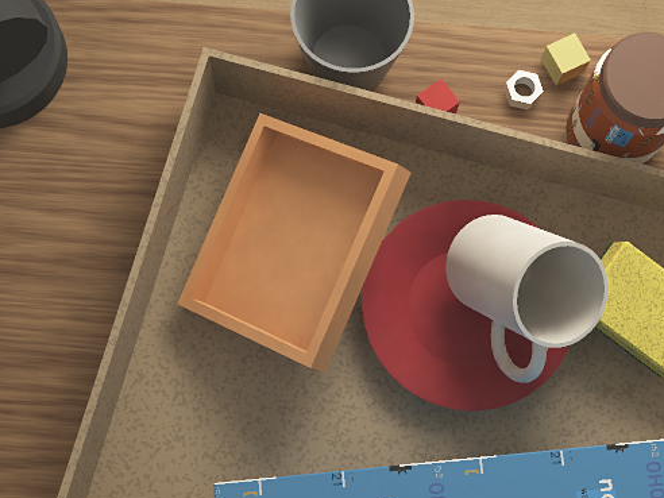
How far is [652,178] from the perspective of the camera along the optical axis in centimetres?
90.0

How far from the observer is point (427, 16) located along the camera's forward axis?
5.508 feet

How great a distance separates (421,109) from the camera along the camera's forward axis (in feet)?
2.951

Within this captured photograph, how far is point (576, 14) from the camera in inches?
66.33

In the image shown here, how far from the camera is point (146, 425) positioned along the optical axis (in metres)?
0.910

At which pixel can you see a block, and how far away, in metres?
(439, 97), 0.957 metres

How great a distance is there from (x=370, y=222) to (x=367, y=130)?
131mm

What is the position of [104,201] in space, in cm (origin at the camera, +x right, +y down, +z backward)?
(-17.3, -3.6, -95.5)

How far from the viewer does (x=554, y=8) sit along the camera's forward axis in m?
1.686

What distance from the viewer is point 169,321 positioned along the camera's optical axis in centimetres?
93.0

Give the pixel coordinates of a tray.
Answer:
(294, 240)

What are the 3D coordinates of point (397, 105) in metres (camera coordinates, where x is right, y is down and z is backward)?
(0.047, -0.103, -0.900)

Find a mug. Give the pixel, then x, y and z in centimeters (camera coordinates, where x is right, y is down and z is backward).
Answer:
(545, 289), at (15.6, 3.0, -90.5)

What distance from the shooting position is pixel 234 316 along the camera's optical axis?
912mm

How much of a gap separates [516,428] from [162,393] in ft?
0.856

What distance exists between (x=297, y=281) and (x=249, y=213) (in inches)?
2.69
